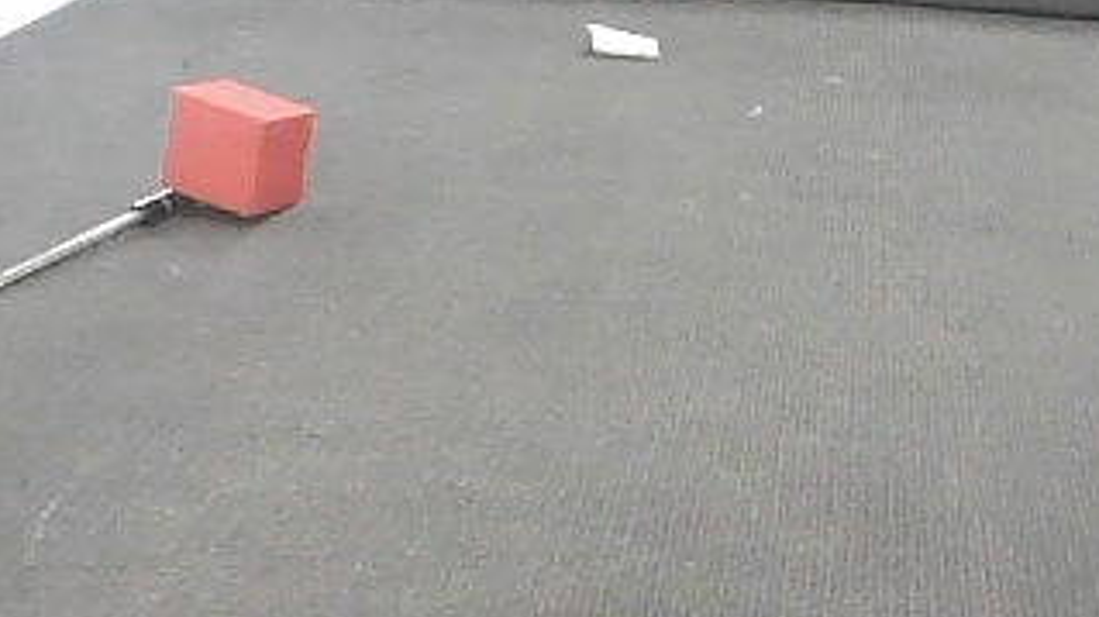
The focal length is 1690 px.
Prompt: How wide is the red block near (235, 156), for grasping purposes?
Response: 2.0 inches.

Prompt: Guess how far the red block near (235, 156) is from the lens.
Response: 23.5 inches.

